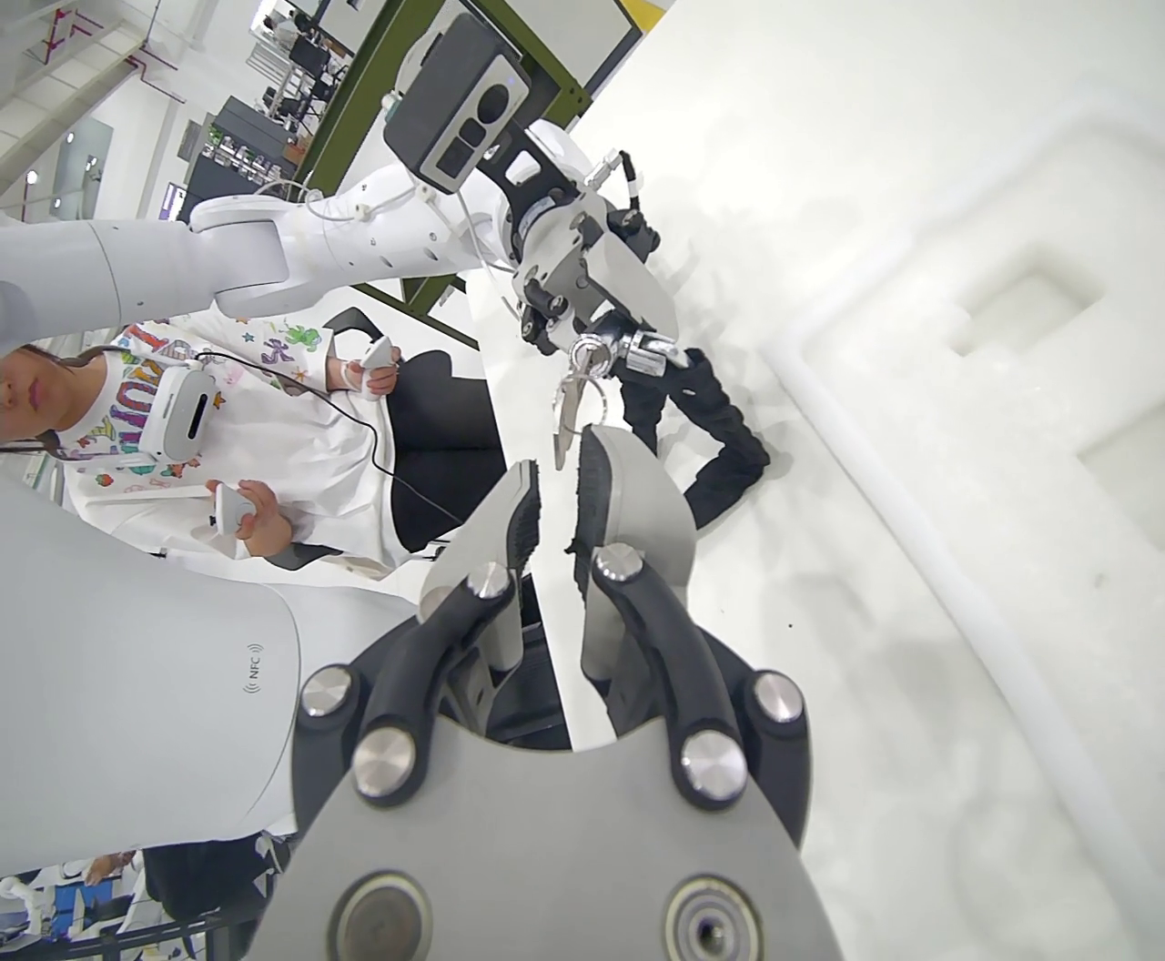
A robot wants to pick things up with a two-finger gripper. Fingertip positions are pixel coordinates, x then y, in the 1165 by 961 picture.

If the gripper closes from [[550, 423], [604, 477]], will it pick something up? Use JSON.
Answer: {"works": true}

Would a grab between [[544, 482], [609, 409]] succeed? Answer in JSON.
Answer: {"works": false, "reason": "finger_hits_object"}

